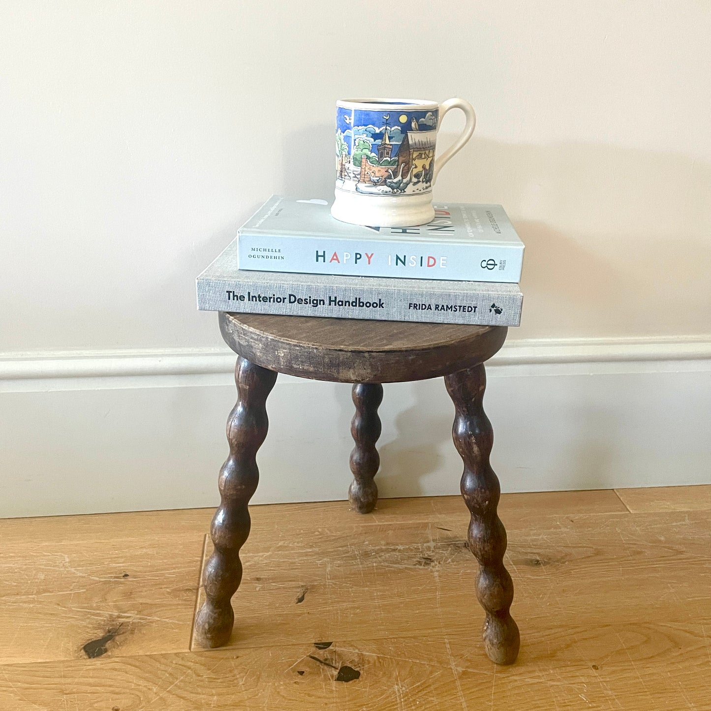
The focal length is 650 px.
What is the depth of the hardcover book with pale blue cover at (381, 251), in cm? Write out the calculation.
Edge pixels: (237, 233), (524, 245)
Physical span ~ 25.6 cm
Apparent span = sqrt((524 - 237)**2 + (245 - 233)**2) = 287 px
Depth = focal length * physical span / apparent span = 650 * 25.6 / 287 = 58.0 cm
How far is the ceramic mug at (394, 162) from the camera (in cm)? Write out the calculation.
Edge pixels: (335, 131), (474, 131)
Physical span ~ 13.0 cm
Apparent span = 474 - 335 = 139 px
Depth = focal length * physical span / apparent span = 650 * 13.0 / 139 = 60.8 cm
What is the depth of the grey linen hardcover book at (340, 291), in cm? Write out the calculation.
Edge pixels: (198, 275), (523, 293)
Physical span ~ 28.3 cm
Apparent span = sqrt((523 - 198)**2 + (293 - 275)**2) = 325 px
Depth = focal length * physical span / apparent span = 650 * 28.3 / 325 = 56.6 cm
